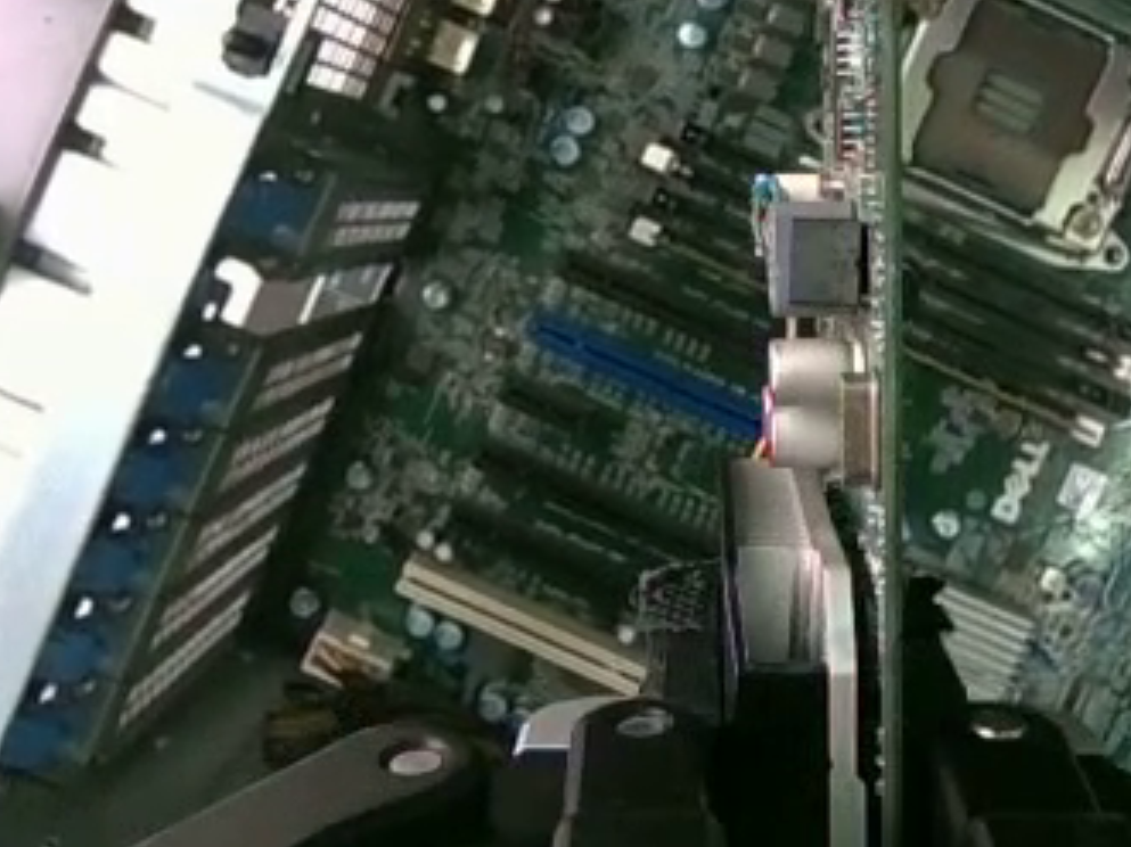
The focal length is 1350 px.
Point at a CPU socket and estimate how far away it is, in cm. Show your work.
Position in the image: (1037, 104)
Edge pixels: (988, 220), (1078, 17)
Apparent span = sqrt((1078 - 988)**2 + (220 - 17)**2) = 222 px
Real span ~ 6.4 cm
Distance from the camera = focal length * real span / apparent span = 1350 * 6.4 / 222 = 38.9 cm
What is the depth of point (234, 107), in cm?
24.7
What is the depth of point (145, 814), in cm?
29.7
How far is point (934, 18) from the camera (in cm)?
39.0
